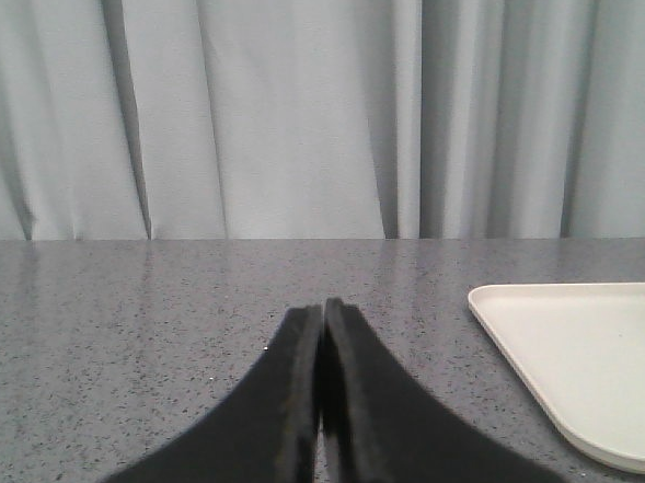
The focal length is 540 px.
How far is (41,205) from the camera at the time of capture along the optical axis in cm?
62.0

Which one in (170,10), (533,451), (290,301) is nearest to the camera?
(533,451)

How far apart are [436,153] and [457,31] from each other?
138 millimetres

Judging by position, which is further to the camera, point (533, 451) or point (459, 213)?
point (459, 213)

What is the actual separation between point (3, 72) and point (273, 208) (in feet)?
1.065

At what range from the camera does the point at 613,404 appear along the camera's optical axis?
12.26 inches

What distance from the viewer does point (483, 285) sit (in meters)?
0.497

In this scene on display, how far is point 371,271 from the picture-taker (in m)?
0.530

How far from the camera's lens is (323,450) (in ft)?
0.902

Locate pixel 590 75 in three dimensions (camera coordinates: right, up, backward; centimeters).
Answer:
(31.6, 19.6, -63.5)

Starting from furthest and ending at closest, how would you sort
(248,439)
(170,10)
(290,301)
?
1. (170,10)
2. (290,301)
3. (248,439)

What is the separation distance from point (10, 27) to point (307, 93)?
0.322m

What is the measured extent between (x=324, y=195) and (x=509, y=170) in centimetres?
22.6

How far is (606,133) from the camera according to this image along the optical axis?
0.640m

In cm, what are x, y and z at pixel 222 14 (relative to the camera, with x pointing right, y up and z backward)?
(-10.9, 24.8, -58.3)

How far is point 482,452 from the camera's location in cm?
6.2

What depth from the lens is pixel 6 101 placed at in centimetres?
59.2

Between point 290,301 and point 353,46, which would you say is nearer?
point 290,301

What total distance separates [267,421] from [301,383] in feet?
0.039

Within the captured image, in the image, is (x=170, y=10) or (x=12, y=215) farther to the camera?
(x=12, y=215)

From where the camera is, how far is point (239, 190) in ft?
2.059

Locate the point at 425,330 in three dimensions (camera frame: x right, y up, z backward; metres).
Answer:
(0.077, -0.066, -0.407)

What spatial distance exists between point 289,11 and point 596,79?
36.6cm
